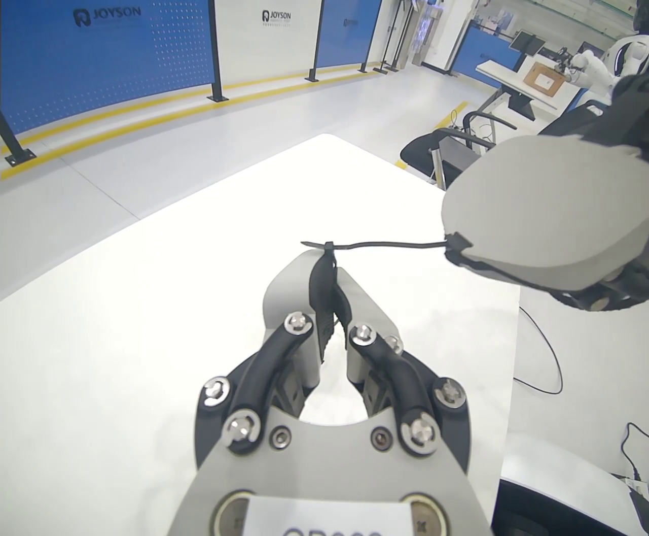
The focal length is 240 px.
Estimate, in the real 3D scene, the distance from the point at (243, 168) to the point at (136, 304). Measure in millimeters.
about 1525 millimeters

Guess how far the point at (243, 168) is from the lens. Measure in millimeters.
about 1601 millimeters

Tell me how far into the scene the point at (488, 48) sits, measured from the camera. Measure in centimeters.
about 403.8 centimeters

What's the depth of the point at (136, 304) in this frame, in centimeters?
about 29.4 centimeters

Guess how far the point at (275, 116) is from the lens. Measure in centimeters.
about 213.4 centimeters

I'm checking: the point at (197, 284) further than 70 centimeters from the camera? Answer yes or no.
no

